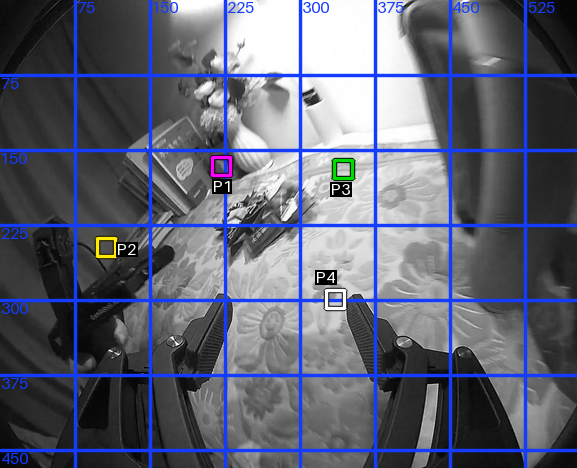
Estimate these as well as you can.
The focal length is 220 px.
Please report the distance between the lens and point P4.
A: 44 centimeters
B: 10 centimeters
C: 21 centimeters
C

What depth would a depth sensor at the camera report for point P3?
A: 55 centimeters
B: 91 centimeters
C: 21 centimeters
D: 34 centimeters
D

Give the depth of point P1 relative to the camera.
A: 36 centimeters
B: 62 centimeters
B

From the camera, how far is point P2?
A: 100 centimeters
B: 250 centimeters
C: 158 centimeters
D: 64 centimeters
D

